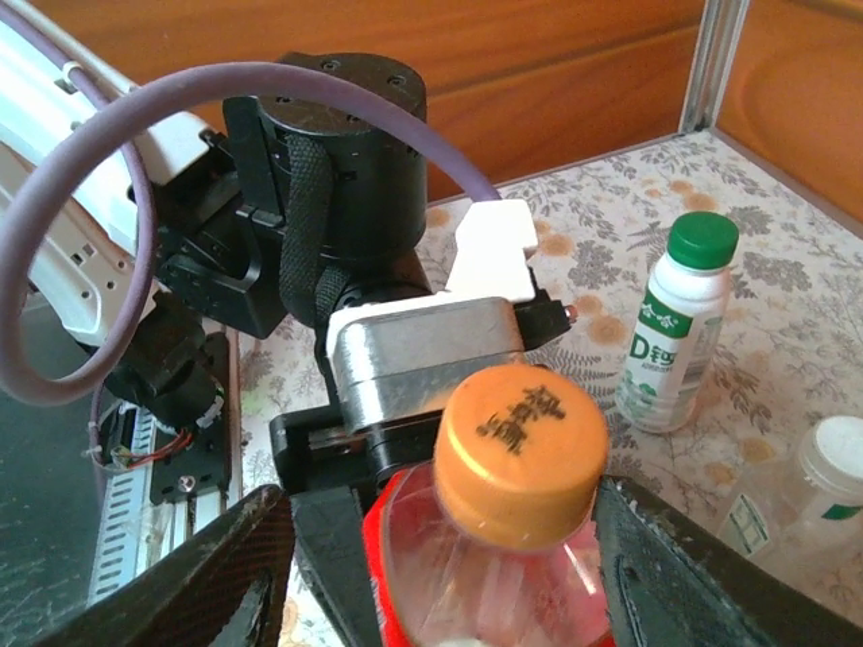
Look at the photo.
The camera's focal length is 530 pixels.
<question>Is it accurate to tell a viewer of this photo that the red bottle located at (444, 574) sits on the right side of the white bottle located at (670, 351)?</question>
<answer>no</answer>
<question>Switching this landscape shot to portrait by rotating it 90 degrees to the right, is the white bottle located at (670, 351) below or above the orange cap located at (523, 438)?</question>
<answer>below</answer>
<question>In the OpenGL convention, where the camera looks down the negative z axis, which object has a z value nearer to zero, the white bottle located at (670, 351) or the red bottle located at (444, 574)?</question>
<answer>the red bottle</answer>
